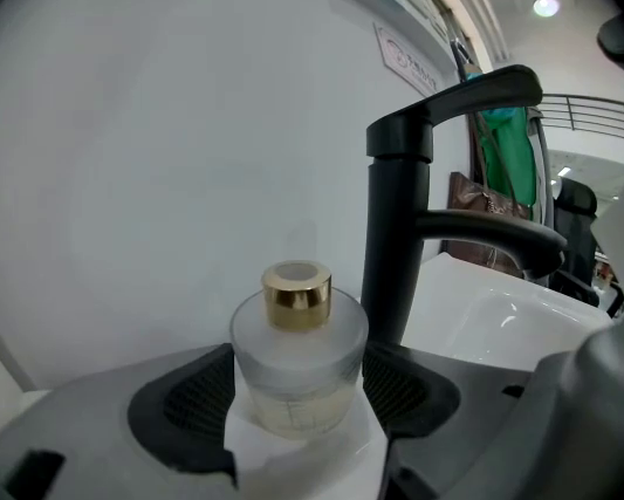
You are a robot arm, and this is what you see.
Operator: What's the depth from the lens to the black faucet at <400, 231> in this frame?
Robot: 9.2 cm
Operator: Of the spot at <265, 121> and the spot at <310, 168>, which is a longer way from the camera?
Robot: The spot at <310, 168>
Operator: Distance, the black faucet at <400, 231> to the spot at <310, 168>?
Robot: 12.6 cm
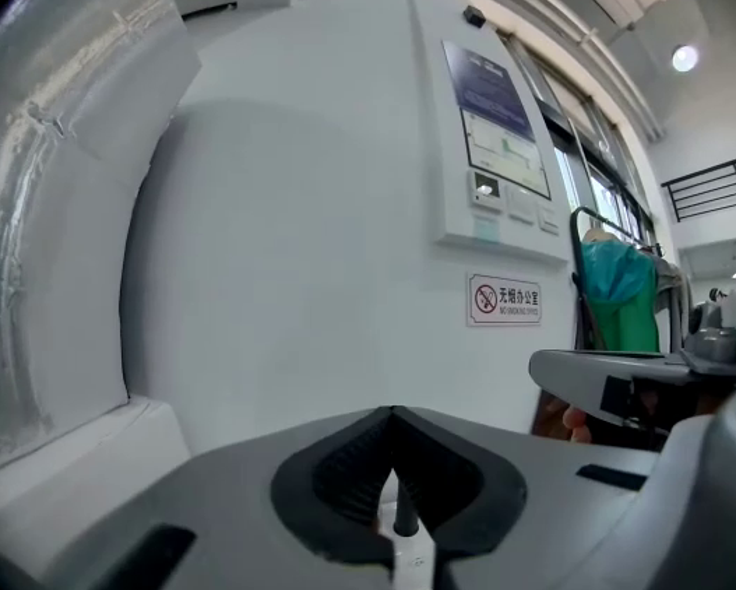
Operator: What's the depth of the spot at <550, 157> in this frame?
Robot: 48.1 cm
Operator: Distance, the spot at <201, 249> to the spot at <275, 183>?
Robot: 17.9 cm
